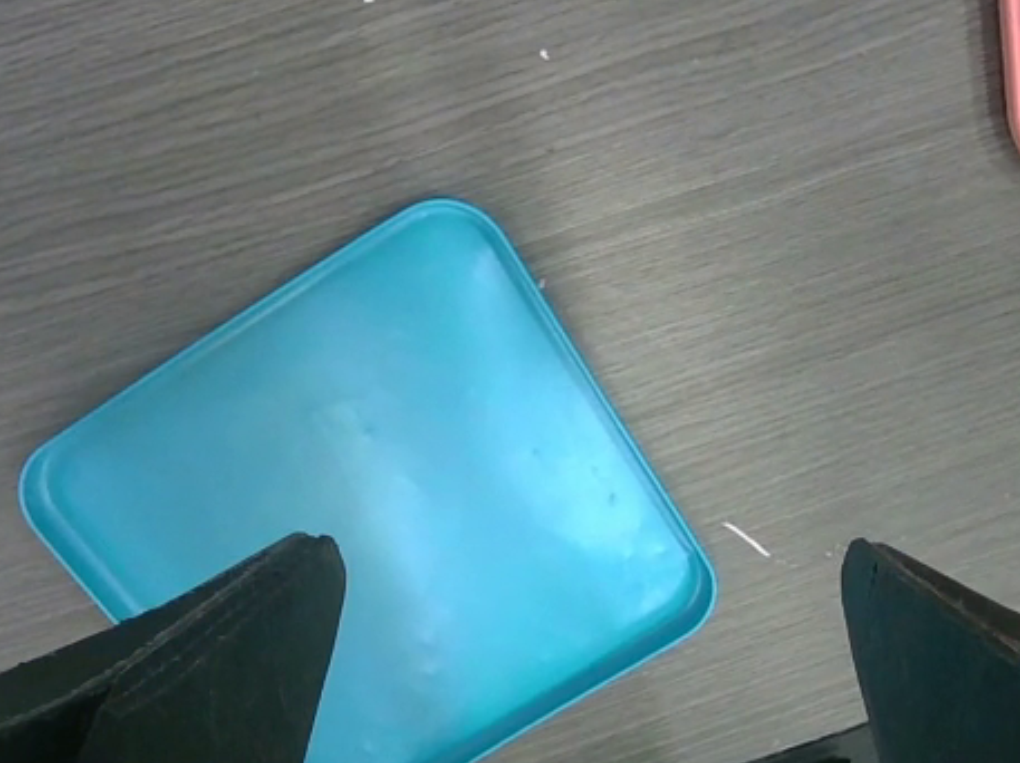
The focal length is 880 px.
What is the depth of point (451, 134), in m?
0.280
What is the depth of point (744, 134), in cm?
29.3
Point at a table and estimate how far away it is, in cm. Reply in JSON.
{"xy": [786, 239], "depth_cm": 30.5}
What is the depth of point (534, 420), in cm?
31.1
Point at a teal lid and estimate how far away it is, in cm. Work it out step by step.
Position in the image: (385, 462)
Endpoints: (230, 320), (499, 747)
Apparent size = sqrt((499 - 230)**2 + (747 - 320)**2) = 505 px
Physical size ~ 18.6 cm
Depth = focal length * physical size / apparent size = 880 * 18.6 / 505 = 32.4 cm
